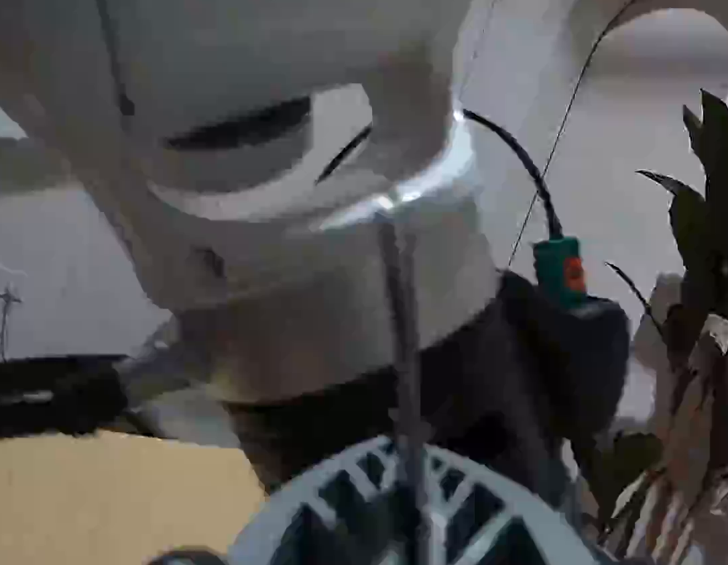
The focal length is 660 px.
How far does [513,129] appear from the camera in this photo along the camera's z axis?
7.772 ft

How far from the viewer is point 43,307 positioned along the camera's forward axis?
7.154 ft

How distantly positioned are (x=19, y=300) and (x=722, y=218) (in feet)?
6.825

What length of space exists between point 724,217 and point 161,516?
1.243 metres

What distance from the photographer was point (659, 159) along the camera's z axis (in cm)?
199.7

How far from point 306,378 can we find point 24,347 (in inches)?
92.05

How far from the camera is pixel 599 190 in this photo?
7.148ft

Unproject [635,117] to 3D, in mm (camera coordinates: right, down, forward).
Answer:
(920, -560, 2128)

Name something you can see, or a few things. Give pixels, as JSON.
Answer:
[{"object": "spoon", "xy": [402, 343]}]

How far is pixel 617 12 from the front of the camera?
2295 mm

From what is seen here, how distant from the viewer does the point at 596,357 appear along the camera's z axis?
0.179 metres

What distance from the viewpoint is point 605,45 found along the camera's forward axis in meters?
2.325

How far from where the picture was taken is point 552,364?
174 mm

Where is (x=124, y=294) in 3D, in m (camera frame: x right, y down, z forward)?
(-0.836, 0.043, 2.284)

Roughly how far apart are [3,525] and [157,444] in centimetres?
17.1
